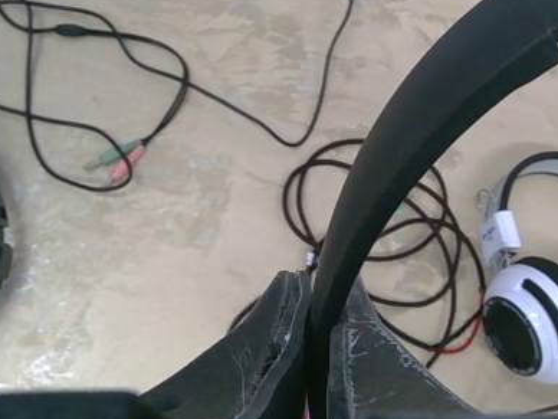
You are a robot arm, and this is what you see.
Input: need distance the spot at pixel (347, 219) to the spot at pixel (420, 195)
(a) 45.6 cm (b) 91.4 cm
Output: a
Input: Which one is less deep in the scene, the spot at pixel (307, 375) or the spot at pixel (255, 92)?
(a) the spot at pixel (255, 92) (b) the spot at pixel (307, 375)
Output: b
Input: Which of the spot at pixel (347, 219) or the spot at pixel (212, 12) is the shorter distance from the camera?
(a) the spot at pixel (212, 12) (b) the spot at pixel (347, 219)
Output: b
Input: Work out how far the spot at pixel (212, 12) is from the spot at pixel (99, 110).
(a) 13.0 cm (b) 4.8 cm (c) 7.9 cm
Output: a
